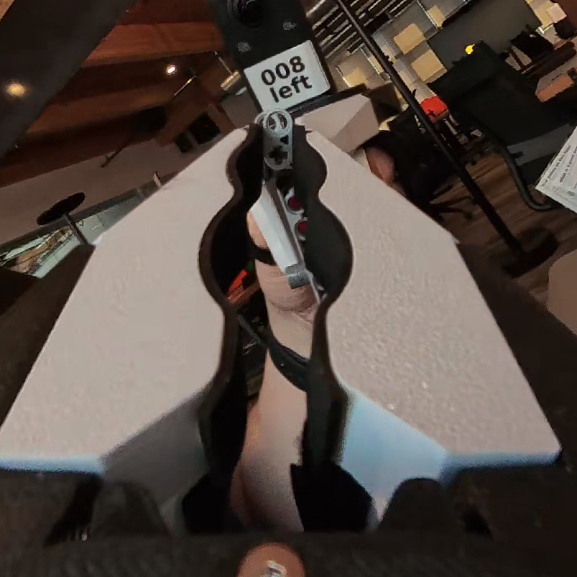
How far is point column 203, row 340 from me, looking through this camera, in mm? The depth is 80 millimetres.
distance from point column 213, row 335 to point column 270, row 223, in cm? roughly 7.4 centimetres
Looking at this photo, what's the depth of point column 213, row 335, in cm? Depth: 8.1 centimetres.
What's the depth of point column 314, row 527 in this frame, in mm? 316 millimetres from the camera.
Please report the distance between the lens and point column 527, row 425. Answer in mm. It's roughly 72 millimetres from the lens.
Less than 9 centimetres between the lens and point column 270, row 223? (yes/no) No.
